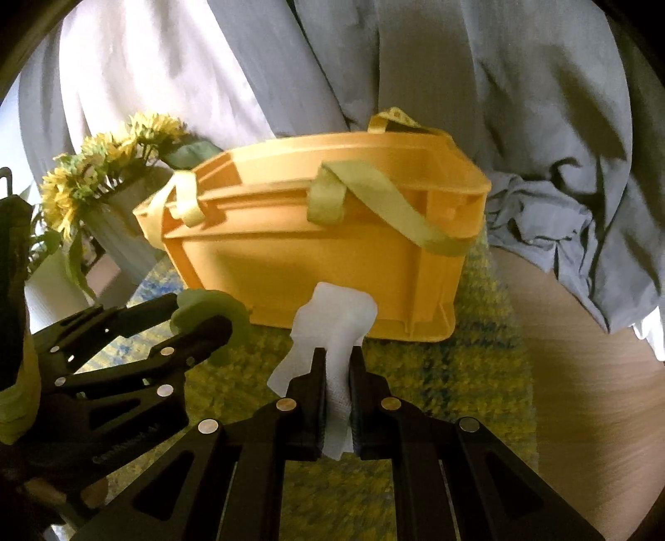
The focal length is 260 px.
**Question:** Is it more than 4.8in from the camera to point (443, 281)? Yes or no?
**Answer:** yes

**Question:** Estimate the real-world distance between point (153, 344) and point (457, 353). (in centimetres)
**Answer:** 32.2cm

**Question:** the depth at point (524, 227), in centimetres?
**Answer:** 26.4cm

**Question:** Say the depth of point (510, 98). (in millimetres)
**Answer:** 198mm

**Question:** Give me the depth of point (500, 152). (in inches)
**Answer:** 11.3in

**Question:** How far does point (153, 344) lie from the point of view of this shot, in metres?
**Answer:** 0.239m

